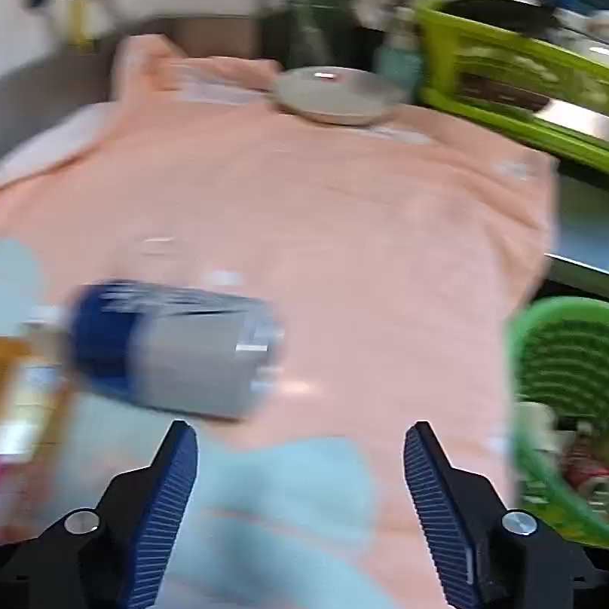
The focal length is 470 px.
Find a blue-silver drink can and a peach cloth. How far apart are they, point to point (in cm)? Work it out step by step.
Blue-silver drink can: at (169, 347), depth ≈ 21.9 cm
Peach cloth: at (335, 219), depth ≈ 39.9 cm
Gap across the image ≈ 13.5 cm
Depth gap = 39.9 - 21.9 = 18.0 cm
Distance = √(gap across the image² + depth gap²) = √(13.5² + 18.0²) = 22.5 cm
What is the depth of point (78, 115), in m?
0.469
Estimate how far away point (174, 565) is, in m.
0.193
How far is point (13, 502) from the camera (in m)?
0.161
